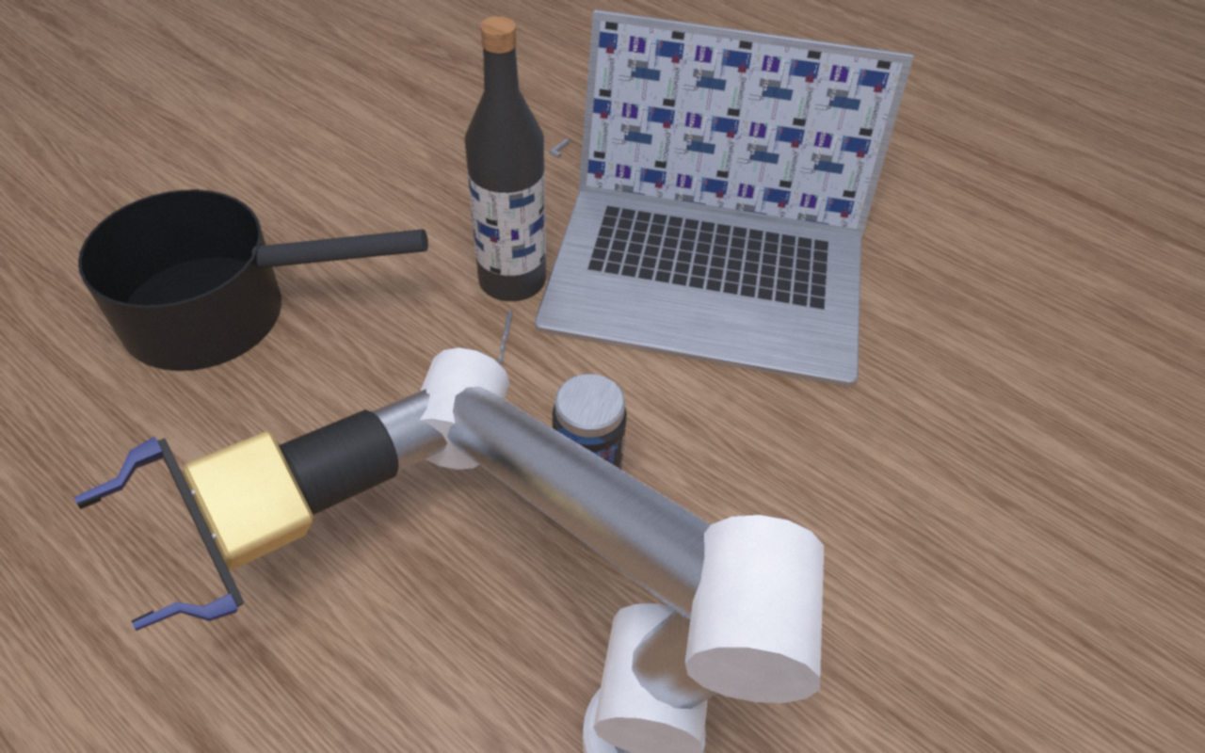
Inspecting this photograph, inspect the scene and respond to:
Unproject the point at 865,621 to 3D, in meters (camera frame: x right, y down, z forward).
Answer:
(0.223, 0.207, 0.754)

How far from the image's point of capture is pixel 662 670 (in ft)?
1.712

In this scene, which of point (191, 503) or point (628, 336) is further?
point (628, 336)

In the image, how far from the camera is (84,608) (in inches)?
28.94

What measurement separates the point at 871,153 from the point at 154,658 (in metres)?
0.855

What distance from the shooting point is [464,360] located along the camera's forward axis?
0.734 m

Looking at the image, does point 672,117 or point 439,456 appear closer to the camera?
point 439,456

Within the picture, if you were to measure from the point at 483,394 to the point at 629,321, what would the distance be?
0.923ft

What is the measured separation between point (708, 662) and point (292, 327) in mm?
648

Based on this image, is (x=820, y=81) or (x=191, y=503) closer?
(x=191, y=503)

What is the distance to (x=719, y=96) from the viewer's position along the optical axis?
98.5cm

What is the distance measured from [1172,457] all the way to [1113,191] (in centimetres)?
42.1

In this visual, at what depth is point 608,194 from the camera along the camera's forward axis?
1074mm

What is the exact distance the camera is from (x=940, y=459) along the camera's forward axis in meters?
0.863

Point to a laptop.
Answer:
(724, 196)

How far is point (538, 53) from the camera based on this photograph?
129.0cm

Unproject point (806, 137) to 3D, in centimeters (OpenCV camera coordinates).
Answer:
(22.7, -26.6, 99.3)

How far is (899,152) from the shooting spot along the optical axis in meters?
1.172
